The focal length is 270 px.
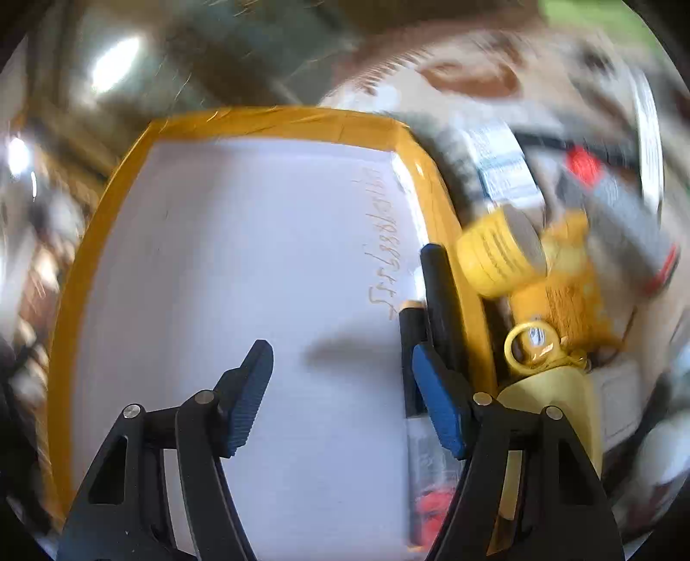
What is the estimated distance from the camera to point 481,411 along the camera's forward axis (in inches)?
2.64

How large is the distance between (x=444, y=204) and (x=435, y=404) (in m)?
0.141

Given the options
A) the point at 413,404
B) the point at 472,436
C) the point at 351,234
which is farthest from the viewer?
the point at 351,234

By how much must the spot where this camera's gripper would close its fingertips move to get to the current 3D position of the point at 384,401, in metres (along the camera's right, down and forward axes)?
(0.023, 0.031, 0.011)

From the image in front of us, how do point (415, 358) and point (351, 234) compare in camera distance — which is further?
point (351, 234)

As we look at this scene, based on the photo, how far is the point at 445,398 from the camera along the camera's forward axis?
77 mm

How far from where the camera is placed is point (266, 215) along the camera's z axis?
0.612 feet

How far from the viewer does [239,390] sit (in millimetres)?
79

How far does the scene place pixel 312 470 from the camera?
0.115 meters

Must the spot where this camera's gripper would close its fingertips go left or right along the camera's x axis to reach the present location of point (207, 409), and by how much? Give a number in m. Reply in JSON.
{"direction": "left", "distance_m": 0.042}

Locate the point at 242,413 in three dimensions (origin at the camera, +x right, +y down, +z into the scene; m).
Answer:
(-0.033, 0.043, 0.076)

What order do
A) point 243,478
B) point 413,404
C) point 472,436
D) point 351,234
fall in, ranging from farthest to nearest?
point 351,234 → point 413,404 → point 243,478 → point 472,436

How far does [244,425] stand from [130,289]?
134 millimetres

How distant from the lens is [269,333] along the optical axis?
5.88 inches

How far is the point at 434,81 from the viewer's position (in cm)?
23.7

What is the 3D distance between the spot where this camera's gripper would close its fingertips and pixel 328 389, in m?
0.027

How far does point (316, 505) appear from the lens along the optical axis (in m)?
0.104

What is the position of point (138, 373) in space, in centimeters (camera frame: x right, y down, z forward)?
(-12.2, 5.4, 11.8)

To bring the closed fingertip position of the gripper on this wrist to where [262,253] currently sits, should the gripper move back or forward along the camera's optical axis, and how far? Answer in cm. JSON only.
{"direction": "forward", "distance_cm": 4.3}

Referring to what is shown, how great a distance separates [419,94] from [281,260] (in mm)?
260

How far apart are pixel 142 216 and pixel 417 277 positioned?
21.7cm

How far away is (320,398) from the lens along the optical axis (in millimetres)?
137

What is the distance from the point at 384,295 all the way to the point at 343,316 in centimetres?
3.1

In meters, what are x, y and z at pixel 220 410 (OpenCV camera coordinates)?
(-0.037, 0.039, 0.068)

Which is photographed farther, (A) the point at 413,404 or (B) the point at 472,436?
(A) the point at 413,404

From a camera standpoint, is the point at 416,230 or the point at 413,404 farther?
the point at 416,230
